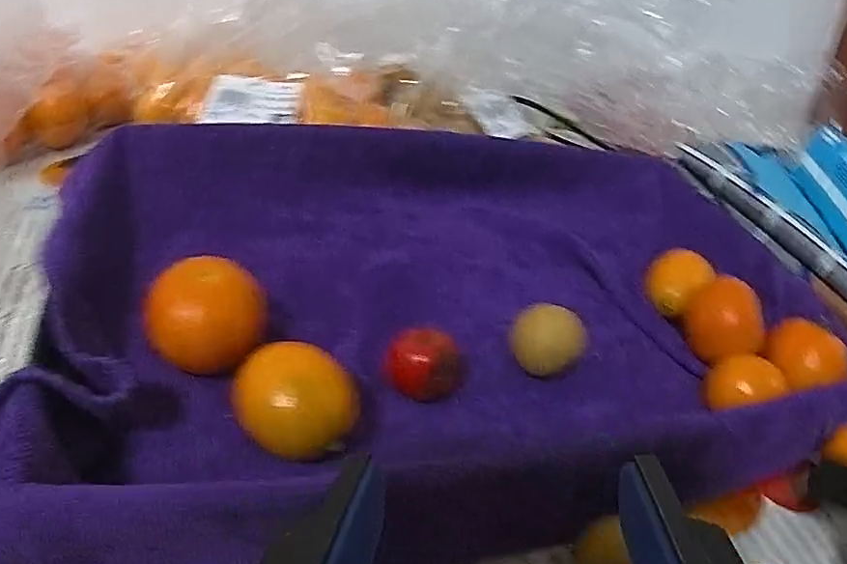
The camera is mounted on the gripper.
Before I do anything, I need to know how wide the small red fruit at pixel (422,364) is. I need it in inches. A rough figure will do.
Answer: ~1 in
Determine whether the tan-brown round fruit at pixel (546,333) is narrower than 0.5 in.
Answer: no
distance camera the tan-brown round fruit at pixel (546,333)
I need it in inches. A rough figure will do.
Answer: ~8 in
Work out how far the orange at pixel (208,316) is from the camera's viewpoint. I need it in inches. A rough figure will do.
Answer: ~7 in
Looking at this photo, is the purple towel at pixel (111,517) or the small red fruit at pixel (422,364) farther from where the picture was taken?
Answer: the small red fruit
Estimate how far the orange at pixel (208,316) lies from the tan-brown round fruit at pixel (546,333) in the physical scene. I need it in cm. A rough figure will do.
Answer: ~12 cm
